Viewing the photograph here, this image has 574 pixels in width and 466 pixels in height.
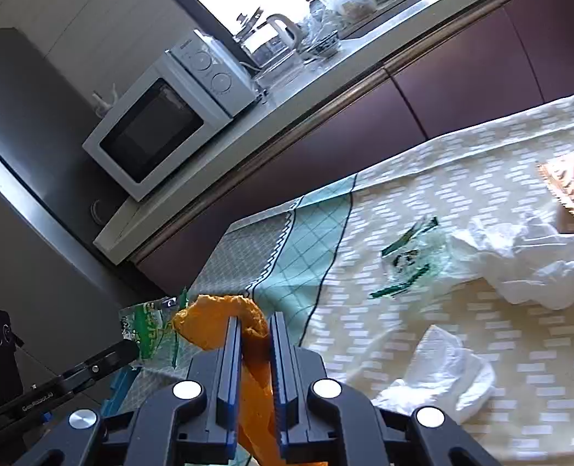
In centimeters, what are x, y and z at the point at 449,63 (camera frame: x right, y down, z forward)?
(33.1, -33.7, 55.3)

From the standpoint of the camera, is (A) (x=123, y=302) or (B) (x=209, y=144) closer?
(A) (x=123, y=302)

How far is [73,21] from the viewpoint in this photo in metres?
0.884

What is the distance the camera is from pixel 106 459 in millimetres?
55

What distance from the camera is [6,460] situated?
144 mm

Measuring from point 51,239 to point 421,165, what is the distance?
29.14 inches

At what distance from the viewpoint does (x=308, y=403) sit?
0.248 feet

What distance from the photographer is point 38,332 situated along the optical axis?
30.17 inches

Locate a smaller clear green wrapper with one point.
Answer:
[406, 267]

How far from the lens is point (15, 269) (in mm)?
646

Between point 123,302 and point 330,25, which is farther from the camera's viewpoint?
point 330,25

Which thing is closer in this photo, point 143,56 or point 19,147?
point 19,147

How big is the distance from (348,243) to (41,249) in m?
0.691

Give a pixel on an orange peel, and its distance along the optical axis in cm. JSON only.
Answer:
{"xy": [259, 407], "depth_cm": 11.6}

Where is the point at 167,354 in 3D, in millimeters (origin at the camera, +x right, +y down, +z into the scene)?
(-87, 89, 224)

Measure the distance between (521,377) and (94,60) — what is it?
1.387 meters

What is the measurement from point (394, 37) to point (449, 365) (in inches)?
23.22

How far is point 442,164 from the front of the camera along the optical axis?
0.296m

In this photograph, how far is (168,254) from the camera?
0.752 meters
